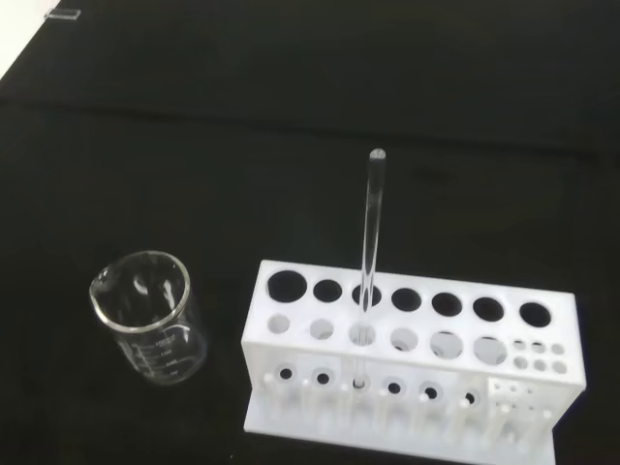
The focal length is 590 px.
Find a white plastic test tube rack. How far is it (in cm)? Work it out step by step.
Position in the image: (475, 365)
Endpoints: (243, 347), (584, 385)
Size in pixels = sqrt((584 - 243)**2 + (385 - 347)**2) = 343 px
Actual size ~ 22.4 cm
Distance = focal length * actual size / size in pixels = 590 * 22.4 / 343 = 38.5 cm
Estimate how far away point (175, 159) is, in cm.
63.7
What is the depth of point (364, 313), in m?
0.39
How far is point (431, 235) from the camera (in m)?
0.57
